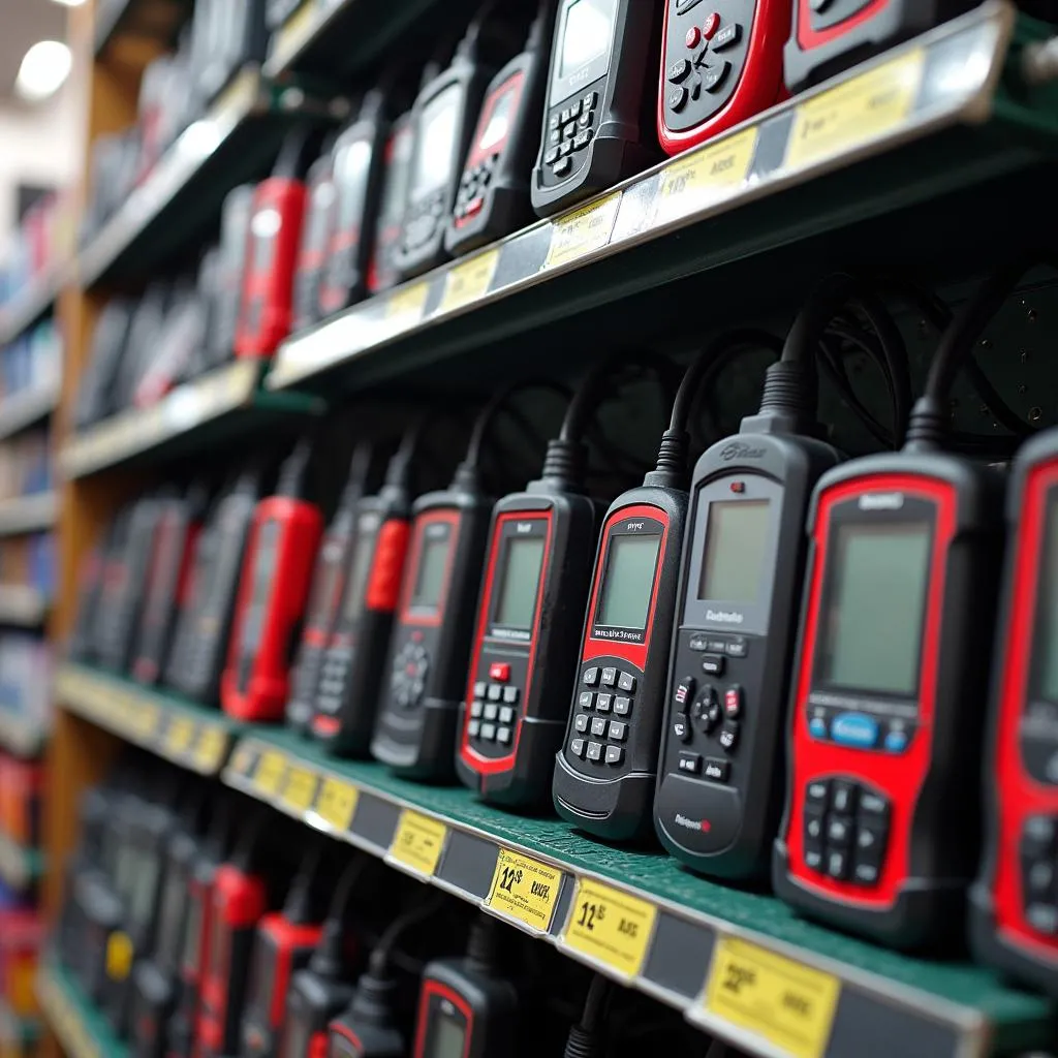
<question>From end to end, how long is the black plastic casing at (x=940, y=732)?</question>
<answer>roughly 0.169 m</answer>
<question>Say which is nearer to the lens: the button panel at (x=602, y=717) or the handheld diagnostic scanner at (x=894, y=679).</question>
<answer>the handheld diagnostic scanner</answer>
<question>The device display screen at (x=875, y=607) length?</question>
<answer>roughly 0.060 m</answer>
<question>Need to know how long the button panel at (x=602, y=717) is before moving on.</question>
<answer>roughly 0.048 m</answer>
